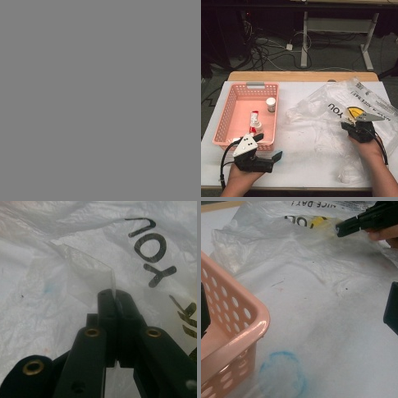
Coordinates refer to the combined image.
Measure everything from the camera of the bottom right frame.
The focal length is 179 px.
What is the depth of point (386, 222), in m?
0.281
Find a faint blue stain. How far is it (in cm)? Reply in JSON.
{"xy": [285, 373], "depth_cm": 17.3}
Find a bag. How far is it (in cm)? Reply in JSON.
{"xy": [298, 253], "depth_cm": 32.2}
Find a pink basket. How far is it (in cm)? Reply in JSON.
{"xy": [237, 303], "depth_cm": 13.5}
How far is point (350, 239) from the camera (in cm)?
38.7
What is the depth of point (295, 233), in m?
0.366
